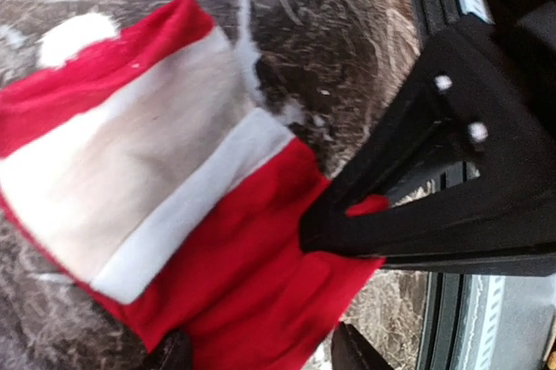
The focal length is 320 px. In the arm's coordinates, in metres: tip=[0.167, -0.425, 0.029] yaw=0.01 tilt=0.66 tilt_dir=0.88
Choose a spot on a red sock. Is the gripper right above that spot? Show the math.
Red sock: at (177, 199)
Spot straight below the gripper: (260, 341)
Offset right in the image ≈ -0.023 m
Offset up in the image ≈ 0.046 m
Image right, in the arm's axes = (cos(yaw), sin(yaw)) = (cos(0.01), sin(0.01)) = (1.000, 0.010)
Image up, in the arm's axes = (-sin(yaw), cos(yaw)) = (-0.010, 1.000)
Move = offset right × image right + offset up × image up = -0.023 × (1.000, 0.010) + 0.046 × (-0.010, 1.000) = (-0.023, 0.046) m
New position = tip + move = (0.167, -0.425) + (-0.023, 0.046) = (0.144, -0.379) m
Distance to move = √((-0.023)² + 0.046²) = 0.051 m
Lined up (within 0.02 m)? 0.051 ≥ 0.02, so no
